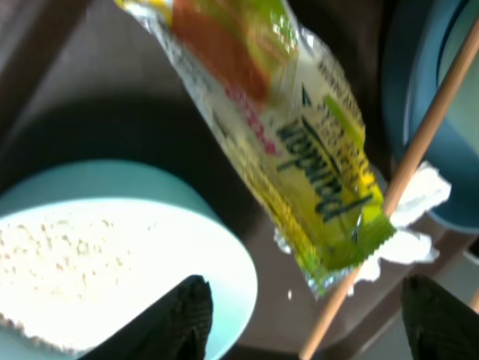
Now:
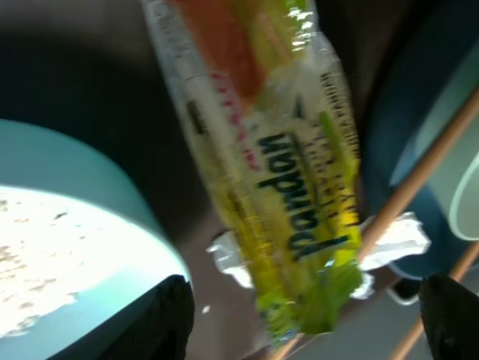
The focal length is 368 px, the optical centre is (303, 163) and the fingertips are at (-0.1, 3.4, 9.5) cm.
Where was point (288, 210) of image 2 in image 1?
[313, 182]
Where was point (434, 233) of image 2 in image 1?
out of view
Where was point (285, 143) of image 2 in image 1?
[299, 128]
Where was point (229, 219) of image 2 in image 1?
[263, 198]
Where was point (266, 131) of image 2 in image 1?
[281, 123]
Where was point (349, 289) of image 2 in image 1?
[383, 238]
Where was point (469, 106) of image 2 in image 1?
[464, 54]
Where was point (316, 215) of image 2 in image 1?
[339, 182]
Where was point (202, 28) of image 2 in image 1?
[210, 56]
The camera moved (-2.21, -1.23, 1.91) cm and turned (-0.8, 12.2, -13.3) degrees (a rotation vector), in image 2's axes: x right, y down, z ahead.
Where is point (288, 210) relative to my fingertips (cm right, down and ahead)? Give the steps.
In image 1: (313, 182)
Lens distortion: small
Without the rotation = (313, 182) rotated by (0.8, -12.2, 13.3) degrees = (230, 170)
Shift in x = 230 − 288 = -58 px
Pixels from centre = 230 − 303 = -73 px
Depth = (focal length × move right − pixels from centre × move ahead) / shift = (368 × (-2.21) − (-73) × 1.91) / (-58) = (-813.28 − (-139.43)) / (-58) = -673.85 / (-58) = 11.6 cm
Right of the camera = (x − centre x) × depth / focal length = (288 − 303) × 11.6 / 368 = -0.5 cm
Down from the camera = (y − centre y) × depth / focal length = (210 − 163) × 11.6 / 368 = 1.5 cm
Offset = (right, down, depth) − fingertips = (-0.5, 1.5, 11.6) − (-0.1, 3.4, 9.5) = (-0.4, -1.9, 2.1) cm
Between the fingers? no
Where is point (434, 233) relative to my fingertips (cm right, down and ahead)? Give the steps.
In image 1: out of view, so can't triangulate
Depth by eye ≈ 22.7 cm
Right of the camera = (x − centre x) × depth / focal length = (434 − 303) × 22.7 / 368 = 8.1 cm
Down from the camera = (y − centre y) × depth / focal length = (233 − 163) × 22.7 / 368 = 4.3 cm
Offset = (right, down, depth) − fingertips = (8.1, 4.3, 22.7) − (-0.1, 3.4, 9.5) = (8.2, 0.9, 13.2) cm
Between the fingers? no
